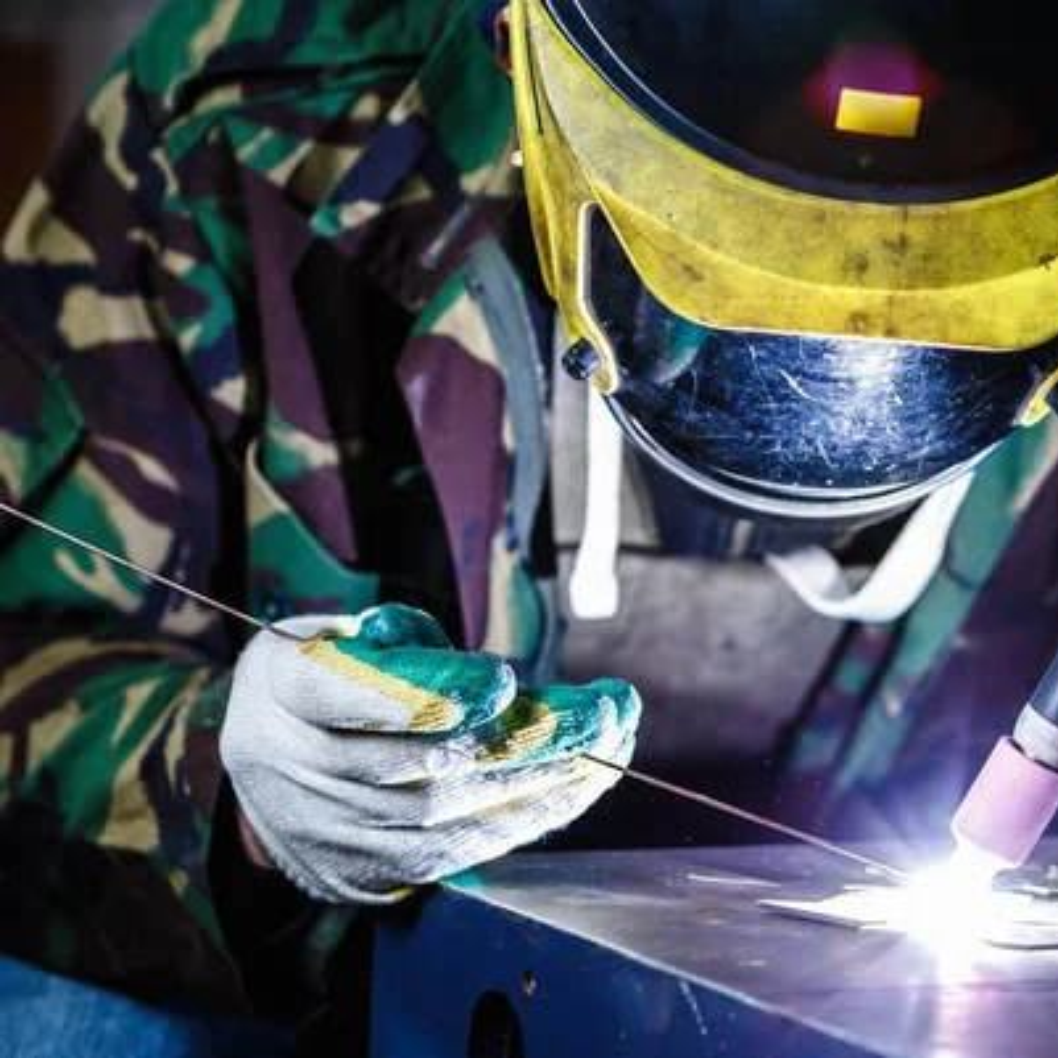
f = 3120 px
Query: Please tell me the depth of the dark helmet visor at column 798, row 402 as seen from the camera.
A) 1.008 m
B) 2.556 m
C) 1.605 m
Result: A)
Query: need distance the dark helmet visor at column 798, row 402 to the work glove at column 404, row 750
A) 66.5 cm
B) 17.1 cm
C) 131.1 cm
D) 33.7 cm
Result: B)
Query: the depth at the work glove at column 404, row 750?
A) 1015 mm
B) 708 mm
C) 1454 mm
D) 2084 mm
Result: A)
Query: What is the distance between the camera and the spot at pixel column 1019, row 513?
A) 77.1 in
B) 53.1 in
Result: B)
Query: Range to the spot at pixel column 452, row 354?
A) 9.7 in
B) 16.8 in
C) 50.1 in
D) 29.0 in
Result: C)
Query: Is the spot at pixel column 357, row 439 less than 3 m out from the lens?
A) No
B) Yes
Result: B)
